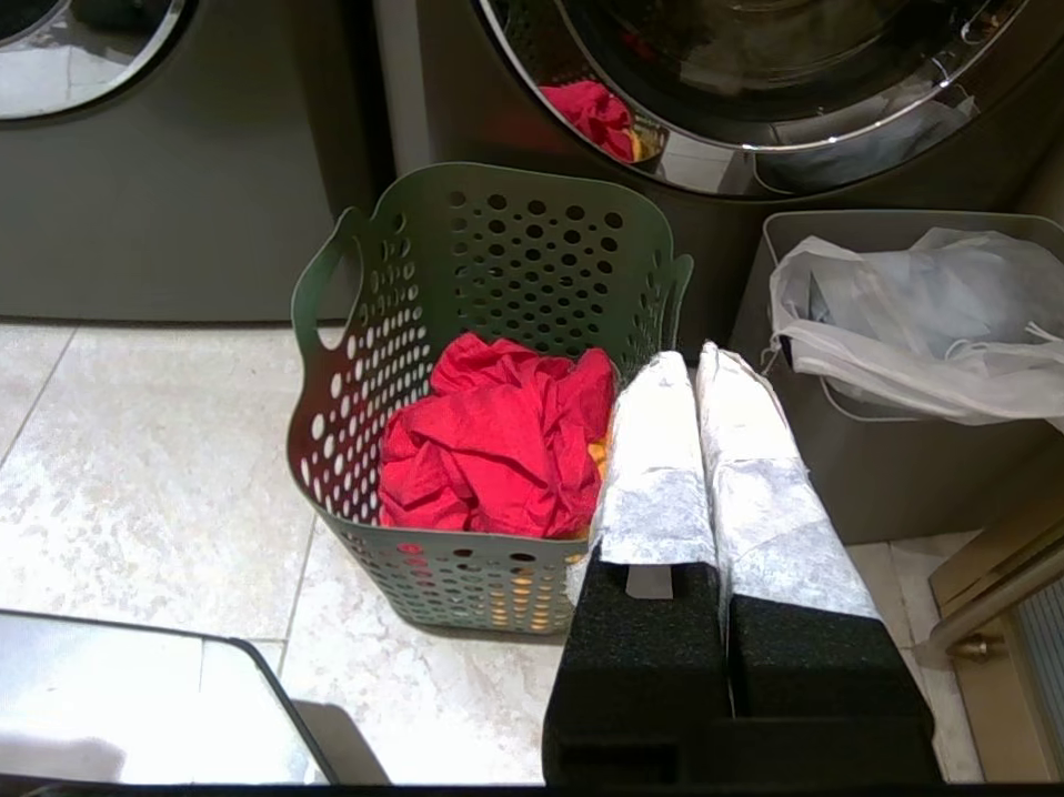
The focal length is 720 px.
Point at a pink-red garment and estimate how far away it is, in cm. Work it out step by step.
Location: (484, 462)
Opposite edges: (388, 424), (586, 449)
Apparent size = √((586 - 388)² + (449 - 424)²) = 200 px
Actual size ≈ 19.2 cm
Distance from the camera = focal length × actual size / apparent size = 720 × 19.2 / 200 = 69.1 cm
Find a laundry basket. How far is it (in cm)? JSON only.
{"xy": [504, 253], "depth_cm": 77.3}
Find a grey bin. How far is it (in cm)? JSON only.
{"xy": [914, 475], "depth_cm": 71.0}
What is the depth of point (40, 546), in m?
0.724
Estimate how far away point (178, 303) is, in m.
0.859
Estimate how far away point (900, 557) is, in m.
0.867
